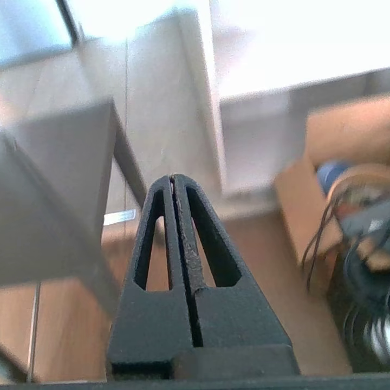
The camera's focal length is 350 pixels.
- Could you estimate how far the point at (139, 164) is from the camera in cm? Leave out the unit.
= 144.5
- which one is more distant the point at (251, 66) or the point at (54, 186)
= point at (251, 66)
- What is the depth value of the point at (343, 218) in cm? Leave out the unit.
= 91.1
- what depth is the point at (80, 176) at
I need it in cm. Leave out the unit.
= 59.1
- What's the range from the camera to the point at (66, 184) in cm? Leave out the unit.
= 58.1
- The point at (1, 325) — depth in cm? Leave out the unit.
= 103.7
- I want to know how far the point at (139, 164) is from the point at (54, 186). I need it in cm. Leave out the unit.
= 86.9
